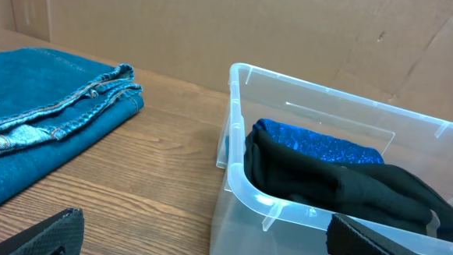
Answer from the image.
In the wrist-mounted camera's picture, how far above or below the tool's aim does the container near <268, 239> appear?
(A) 7.3 centimeters up
(B) 7.3 centimeters down
=> (B)
The blue cloth near <43, 99>, left of the hand or right of it?
(A) left
(B) right
=> (A)
Forward distance along the gripper's pointing direction, fingertips to the container?
(A) 5.7 centimeters
(B) 3.6 centimeters
(C) 9.1 centimeters
(D) 2.2 centimeters
=> (A)
Please say if the container is on the left or right of the tool.
(A) right
(B) left
=> (A)
